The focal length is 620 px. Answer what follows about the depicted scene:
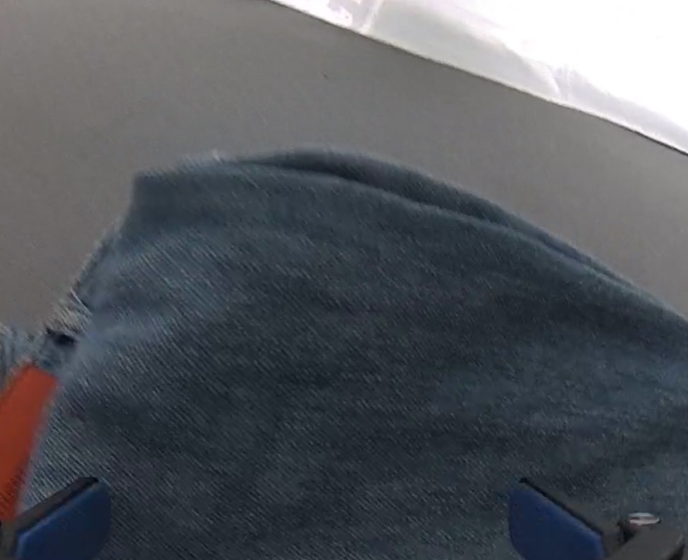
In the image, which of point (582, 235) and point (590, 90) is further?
point (590, 90)

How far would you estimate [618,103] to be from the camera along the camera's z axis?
1.396 feet

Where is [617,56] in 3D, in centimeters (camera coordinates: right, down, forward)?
(18.9, -15.7, 37.9)

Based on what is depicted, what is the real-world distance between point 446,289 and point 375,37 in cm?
26.9

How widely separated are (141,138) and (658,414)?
0.880ft

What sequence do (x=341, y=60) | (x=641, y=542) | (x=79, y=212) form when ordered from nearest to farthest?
(x=641, y=542), (x=79, y=212), (x=341, y=60)

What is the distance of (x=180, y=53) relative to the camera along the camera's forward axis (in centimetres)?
34.8

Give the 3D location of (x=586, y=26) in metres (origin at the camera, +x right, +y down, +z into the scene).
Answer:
(0.158, -0.167, 0.359)

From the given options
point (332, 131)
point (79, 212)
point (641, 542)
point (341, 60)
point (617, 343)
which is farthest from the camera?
point (341, 60)

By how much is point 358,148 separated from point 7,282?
198 mm

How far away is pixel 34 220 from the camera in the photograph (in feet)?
0.85

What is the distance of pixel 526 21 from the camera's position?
36.6 centimetres

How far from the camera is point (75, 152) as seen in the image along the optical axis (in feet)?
0.94

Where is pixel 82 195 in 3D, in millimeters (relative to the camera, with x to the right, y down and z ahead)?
(-122, -42, 273)

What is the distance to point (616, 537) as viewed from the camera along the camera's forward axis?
0.299 feet

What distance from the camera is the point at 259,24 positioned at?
383 mm

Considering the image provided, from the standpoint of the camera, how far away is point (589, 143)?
16.73 inches

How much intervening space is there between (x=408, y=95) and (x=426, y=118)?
21 millimetres

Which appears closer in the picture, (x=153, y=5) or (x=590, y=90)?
(x=153, y=5)

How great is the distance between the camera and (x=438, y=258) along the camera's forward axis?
185 mm

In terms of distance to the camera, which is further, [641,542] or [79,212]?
[79,212]

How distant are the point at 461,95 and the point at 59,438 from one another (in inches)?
13.58

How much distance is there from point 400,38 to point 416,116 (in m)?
0.07
